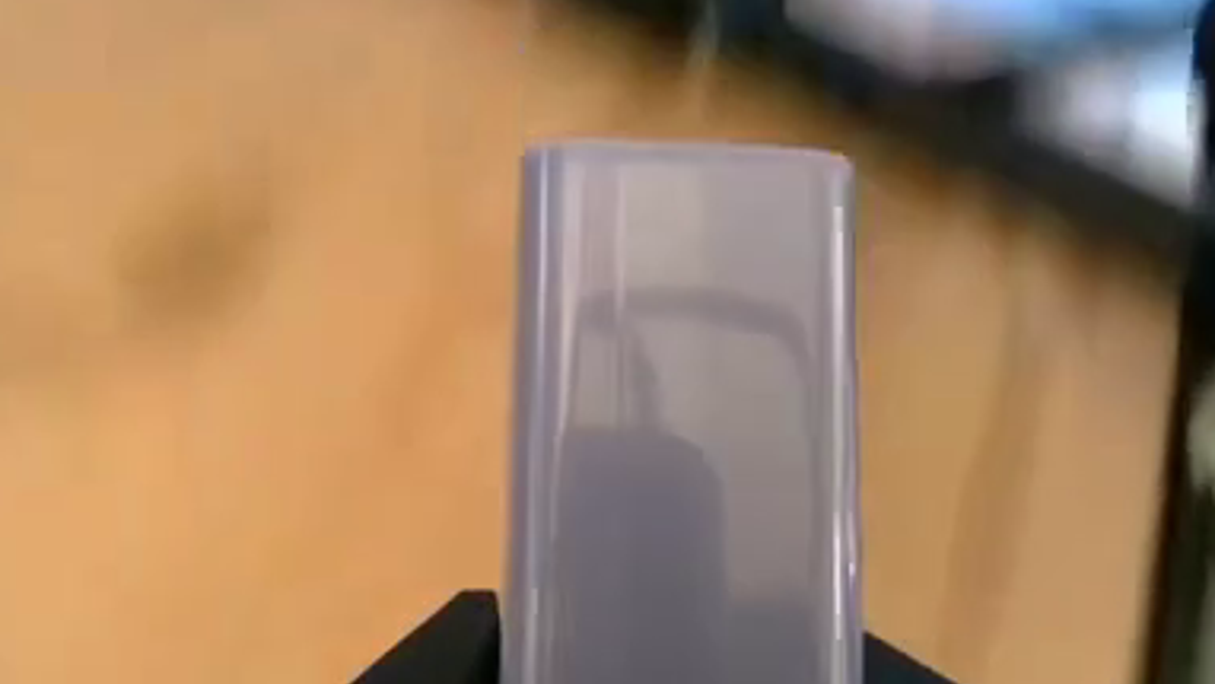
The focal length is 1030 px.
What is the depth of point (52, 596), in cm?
37.5
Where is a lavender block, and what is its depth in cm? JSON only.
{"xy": [682, 450], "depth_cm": 7.9}
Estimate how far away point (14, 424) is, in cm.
40.5
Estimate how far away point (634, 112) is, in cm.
57.0
